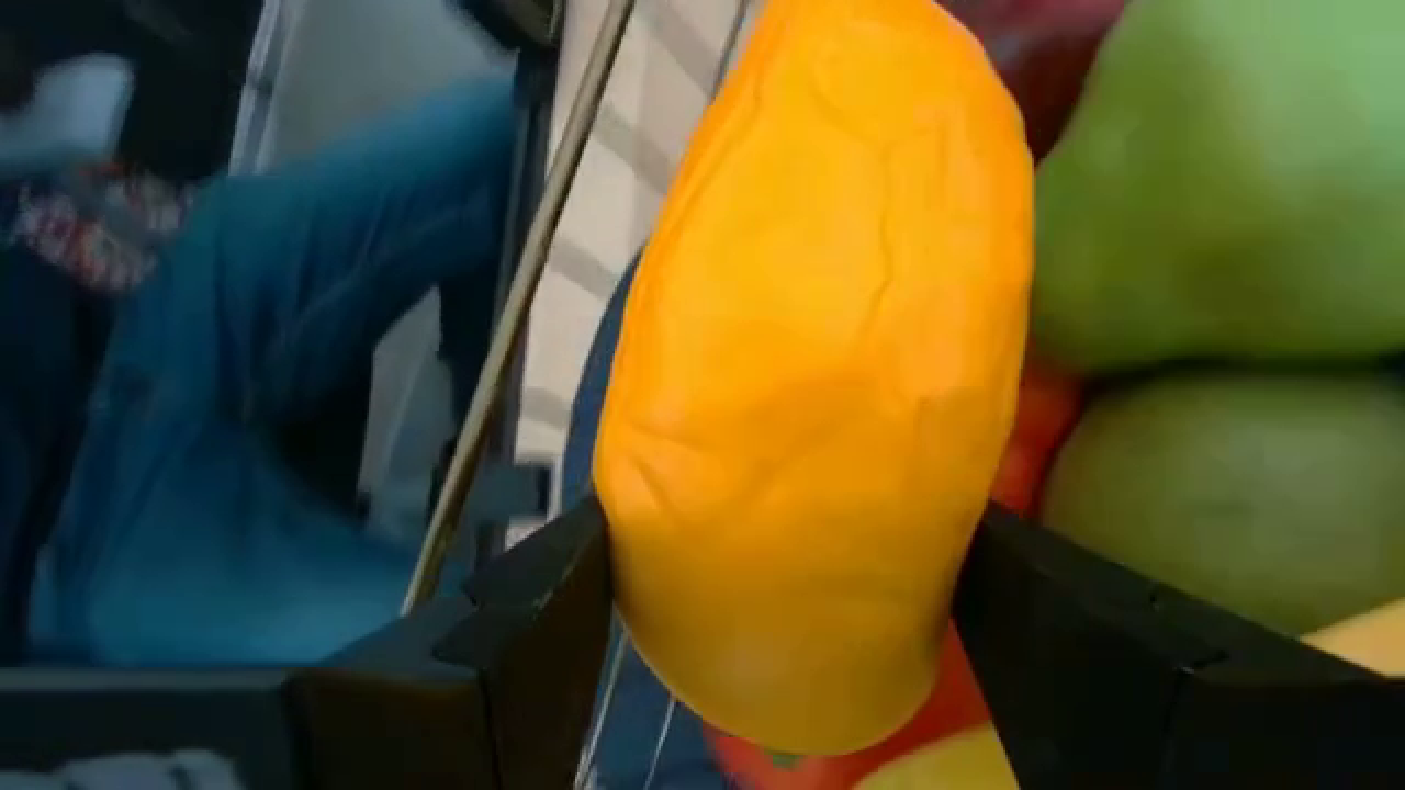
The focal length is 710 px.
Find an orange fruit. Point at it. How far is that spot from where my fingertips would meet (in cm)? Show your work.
Where the fingertips would meet: at (774, 520), depth ≈ 10.9 cm
Orange fruit: at (811, 376), depth ≈ 7.9 cm
Forward = object depth - fingertip depth = 7.9 - 10.9 = -3.0 cm
Right of the fingertips ≈ 0.1 cm
Down from the fingertips ≈ -2.1 cm
Straight-line distance = sqrt(forward^2 + right^2 + down^2) = sqrt((-3.0)^2 + 0.1^2 + (-2.1)^2) = 3.7 cm
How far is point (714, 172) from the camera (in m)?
0.086
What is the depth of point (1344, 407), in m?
0.112
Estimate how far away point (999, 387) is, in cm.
8.3
